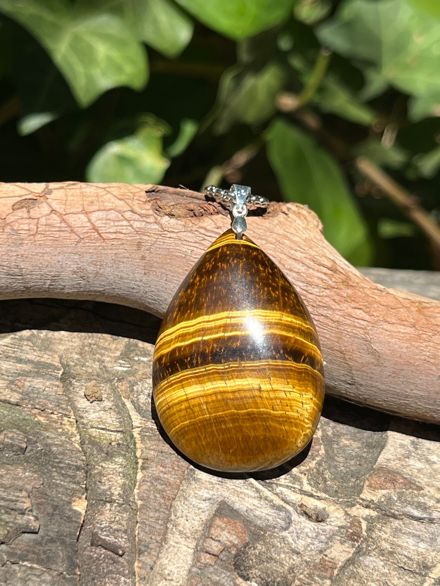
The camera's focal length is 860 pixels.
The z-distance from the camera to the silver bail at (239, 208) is 164 mm.
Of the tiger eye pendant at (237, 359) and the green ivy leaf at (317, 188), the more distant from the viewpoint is the green ivy leaf.
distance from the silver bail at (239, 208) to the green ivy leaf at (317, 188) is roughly 58 mm
